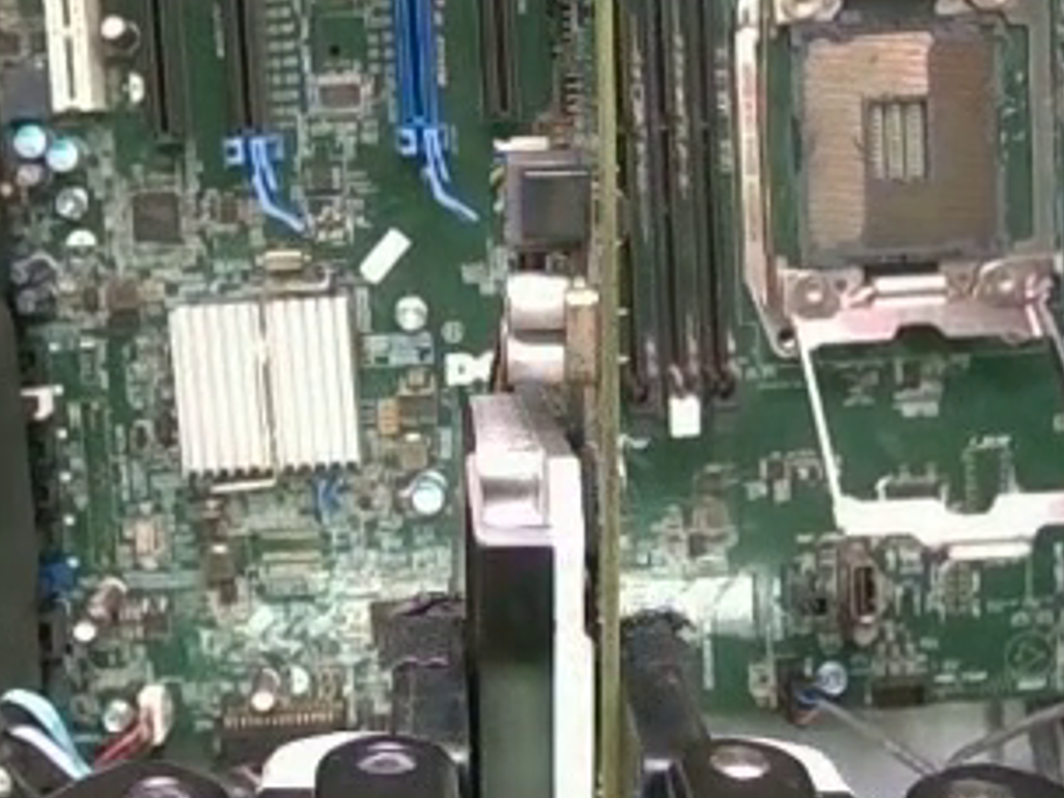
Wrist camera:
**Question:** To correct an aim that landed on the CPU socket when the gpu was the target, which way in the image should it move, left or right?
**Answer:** left

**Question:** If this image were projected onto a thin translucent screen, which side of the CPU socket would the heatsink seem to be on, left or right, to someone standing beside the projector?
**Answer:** left

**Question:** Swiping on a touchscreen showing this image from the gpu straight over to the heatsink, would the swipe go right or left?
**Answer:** left

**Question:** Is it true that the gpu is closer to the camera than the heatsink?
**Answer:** yes

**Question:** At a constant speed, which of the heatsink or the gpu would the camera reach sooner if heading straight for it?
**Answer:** the gpu

